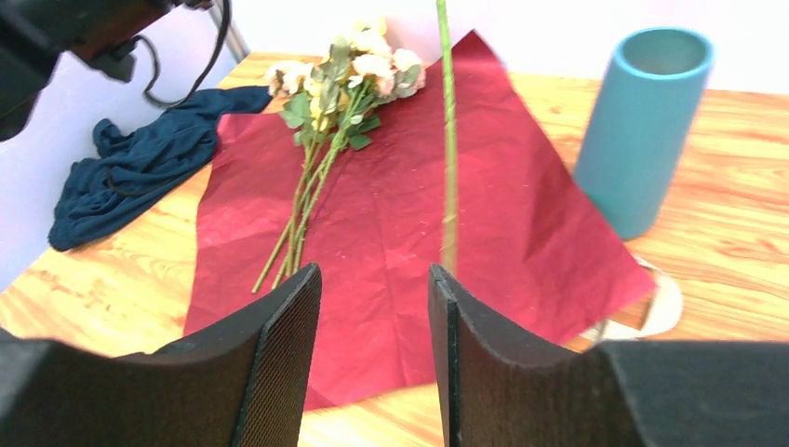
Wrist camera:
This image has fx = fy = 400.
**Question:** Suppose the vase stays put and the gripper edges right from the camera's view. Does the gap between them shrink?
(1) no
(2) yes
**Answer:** (2)

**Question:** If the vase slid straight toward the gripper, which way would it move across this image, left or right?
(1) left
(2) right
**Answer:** (1)

